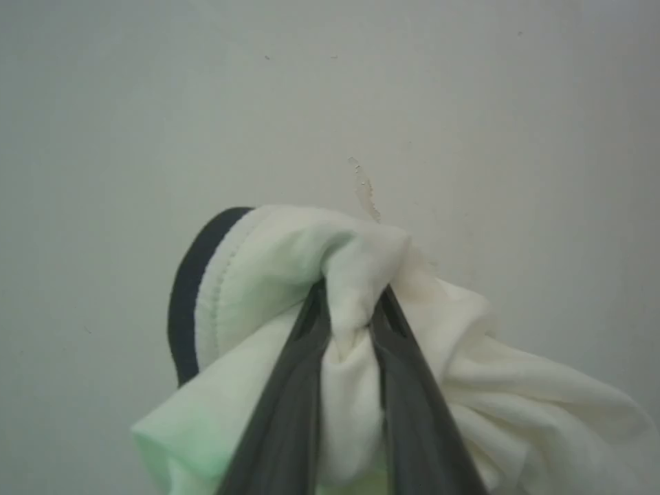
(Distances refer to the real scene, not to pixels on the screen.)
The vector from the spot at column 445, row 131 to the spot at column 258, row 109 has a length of 177 millimetres.
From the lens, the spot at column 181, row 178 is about 304 millimetres away.
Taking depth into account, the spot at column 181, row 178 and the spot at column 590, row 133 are 400 millimetres apart.
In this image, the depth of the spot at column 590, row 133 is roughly 321 millimetres.
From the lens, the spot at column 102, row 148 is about 303 millimetres away.
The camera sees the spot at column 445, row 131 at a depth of 320 millimetres.
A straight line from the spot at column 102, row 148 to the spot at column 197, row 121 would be 83 millimetres long.
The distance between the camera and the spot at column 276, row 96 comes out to 314 millimetres.
